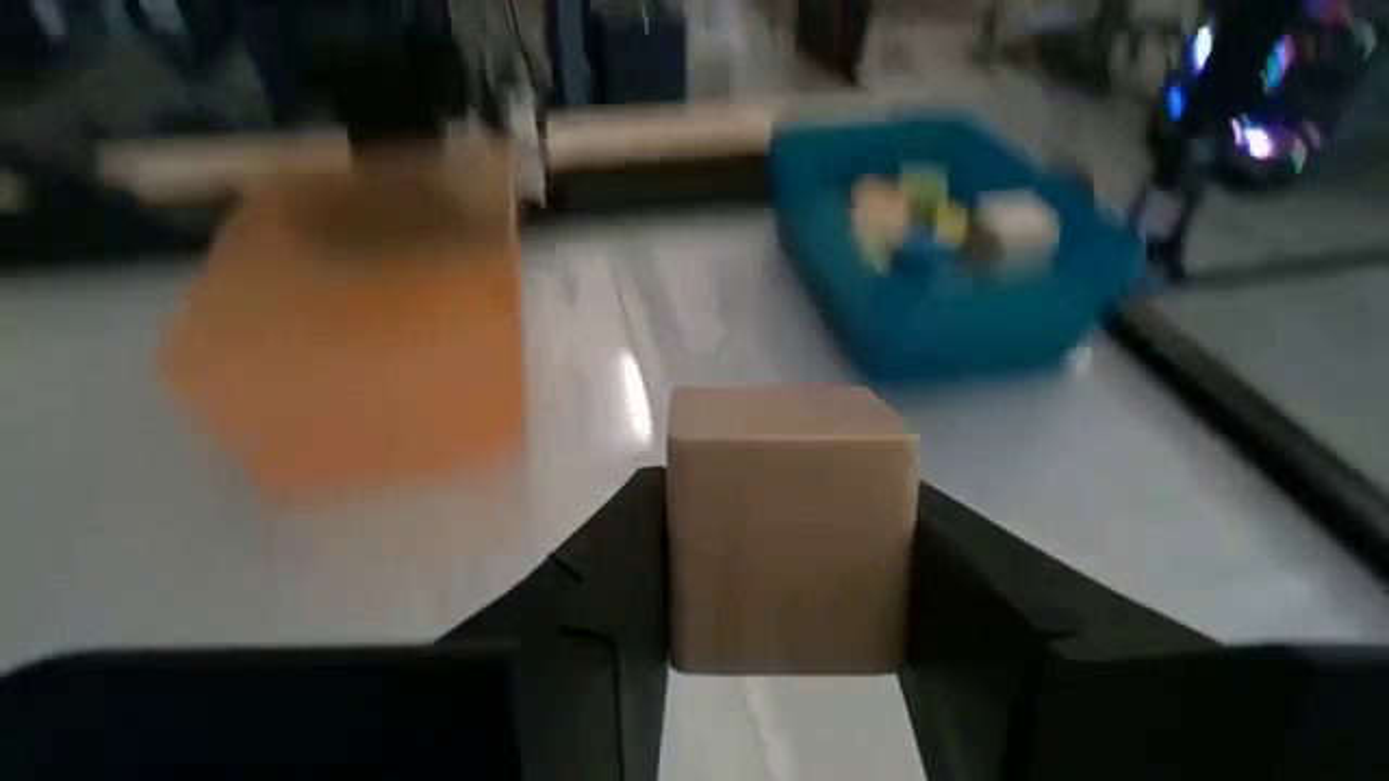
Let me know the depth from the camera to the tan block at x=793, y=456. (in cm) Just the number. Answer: 8.5
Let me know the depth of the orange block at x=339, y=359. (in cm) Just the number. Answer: 23.8
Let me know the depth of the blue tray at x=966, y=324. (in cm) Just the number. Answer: 30.4
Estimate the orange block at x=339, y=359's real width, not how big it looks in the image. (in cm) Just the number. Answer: 11.8
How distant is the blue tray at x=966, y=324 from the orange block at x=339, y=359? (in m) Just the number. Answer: 0.248
